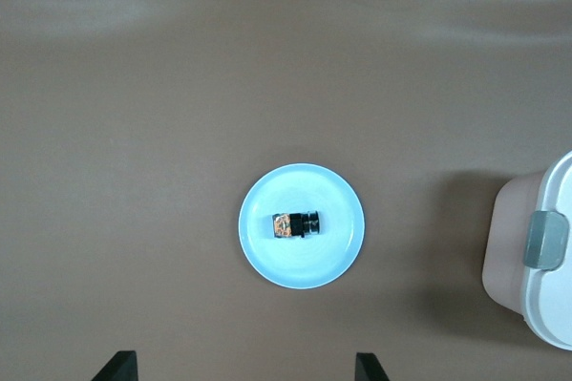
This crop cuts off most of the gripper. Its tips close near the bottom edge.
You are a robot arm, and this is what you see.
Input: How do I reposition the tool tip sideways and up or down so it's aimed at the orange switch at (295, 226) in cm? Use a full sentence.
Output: The lateral and vertical move bringing the gripper in line with the orange switch at (295, 226) is 4.7 cm to the right and 3.9 cm up.
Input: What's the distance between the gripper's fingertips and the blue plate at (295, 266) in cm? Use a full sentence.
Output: The Euclidean distance from the gripper fingertips to the blue plate at (295, 266) is 40.6 cm.
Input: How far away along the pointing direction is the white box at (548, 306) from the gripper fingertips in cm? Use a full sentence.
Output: Looking down the gripper's axis, the fingertips are behind the white box at (548, 306) by 24.4 cm.
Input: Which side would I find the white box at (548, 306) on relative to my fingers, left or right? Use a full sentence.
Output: To bring the tool in line with the white box at (548, 306), nudge it right.
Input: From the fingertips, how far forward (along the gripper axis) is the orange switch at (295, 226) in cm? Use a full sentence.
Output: To be level with the orange switch at (295, 226), the gripper must still advance 37.3 cm.
